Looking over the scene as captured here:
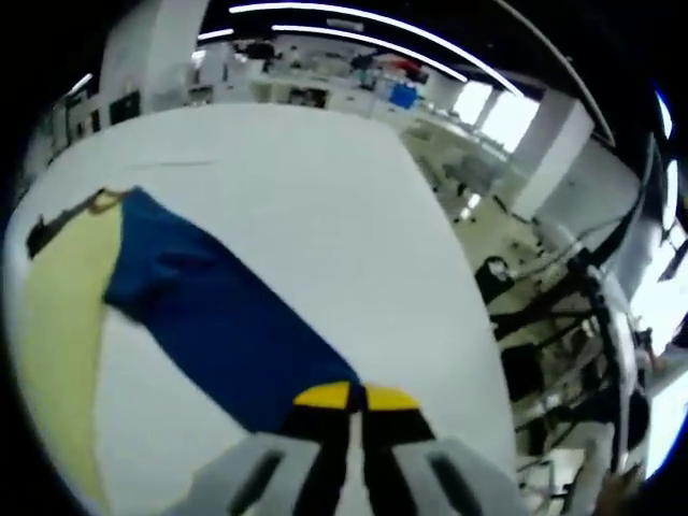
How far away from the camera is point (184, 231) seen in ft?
0.643

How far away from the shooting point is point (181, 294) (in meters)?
0.158

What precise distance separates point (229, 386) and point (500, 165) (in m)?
2.506

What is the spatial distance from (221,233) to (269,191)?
0.346 ft

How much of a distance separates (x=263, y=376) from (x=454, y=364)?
184mm

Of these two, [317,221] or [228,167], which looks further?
[228,167]

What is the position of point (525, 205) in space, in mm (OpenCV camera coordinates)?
(2903, -1238, 2831)

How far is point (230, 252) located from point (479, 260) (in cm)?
203.9

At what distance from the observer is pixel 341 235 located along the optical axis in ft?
0.908

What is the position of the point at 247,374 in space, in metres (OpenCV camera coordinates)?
(-0.077, 0.070, 0.144)

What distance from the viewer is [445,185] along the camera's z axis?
2.553 m

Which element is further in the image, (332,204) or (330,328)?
(332,204)

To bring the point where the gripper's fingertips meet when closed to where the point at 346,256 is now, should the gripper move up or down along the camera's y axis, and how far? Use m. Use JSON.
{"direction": "up", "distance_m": 0.082}

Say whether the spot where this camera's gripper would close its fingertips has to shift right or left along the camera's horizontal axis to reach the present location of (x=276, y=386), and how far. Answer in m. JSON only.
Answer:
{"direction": "left", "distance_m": 0.066}

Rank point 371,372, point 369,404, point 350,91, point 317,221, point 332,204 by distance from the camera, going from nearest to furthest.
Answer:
point 369,404
point 371,372
point 317,221
point 332,204
point 350,91

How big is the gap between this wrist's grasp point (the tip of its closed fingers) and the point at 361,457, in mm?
84

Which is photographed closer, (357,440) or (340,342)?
(357,440)

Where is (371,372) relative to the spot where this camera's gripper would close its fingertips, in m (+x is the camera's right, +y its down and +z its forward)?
(0.006, 0.025, 0.057)

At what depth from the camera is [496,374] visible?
0.214m

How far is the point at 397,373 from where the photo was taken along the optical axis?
190 mm

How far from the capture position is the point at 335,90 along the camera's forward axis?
5.005 ft

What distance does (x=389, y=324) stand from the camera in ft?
0.720

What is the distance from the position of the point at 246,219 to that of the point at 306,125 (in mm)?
472

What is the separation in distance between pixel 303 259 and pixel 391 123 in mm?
2191

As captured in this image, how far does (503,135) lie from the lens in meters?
3.329

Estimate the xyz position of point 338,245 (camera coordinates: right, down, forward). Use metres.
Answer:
(-0.016, -0.040, 0.266)

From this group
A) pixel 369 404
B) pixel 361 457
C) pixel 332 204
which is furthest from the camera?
pixel 332 204
